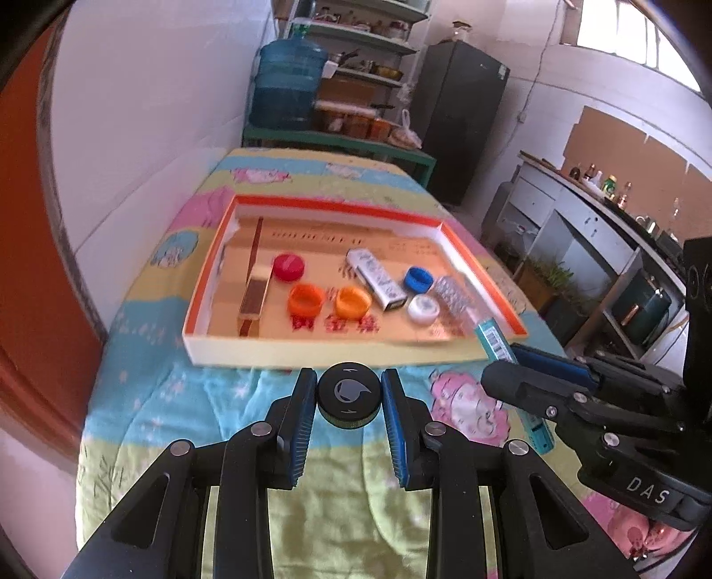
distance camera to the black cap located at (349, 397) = 11.3 centimeters
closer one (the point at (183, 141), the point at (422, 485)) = the point at (422, 485)
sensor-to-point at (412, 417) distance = 8.7 centimeters
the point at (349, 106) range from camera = 91.5 centimeters
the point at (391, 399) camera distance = 9.8 centimeters
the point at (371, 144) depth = 97.0 centimeters
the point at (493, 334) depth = 12.1 centimeters
